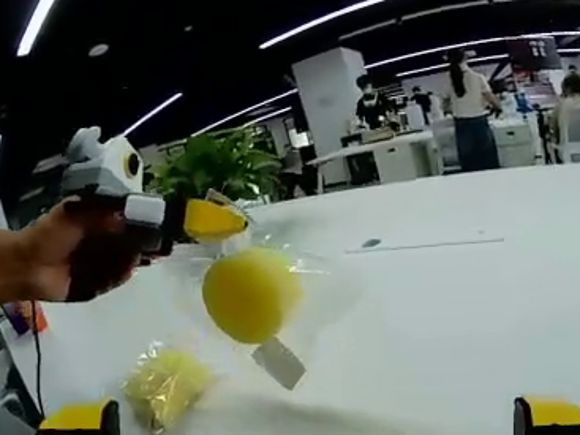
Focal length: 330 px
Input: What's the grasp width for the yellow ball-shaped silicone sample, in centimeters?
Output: Around 7.6 centimetres
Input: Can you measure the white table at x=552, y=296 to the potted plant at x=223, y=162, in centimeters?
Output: Around 77.3 centimetres
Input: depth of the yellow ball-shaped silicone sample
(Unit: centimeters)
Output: Around 25.2 centimetres
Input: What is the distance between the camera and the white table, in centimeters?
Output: Around 32.1 centimetres
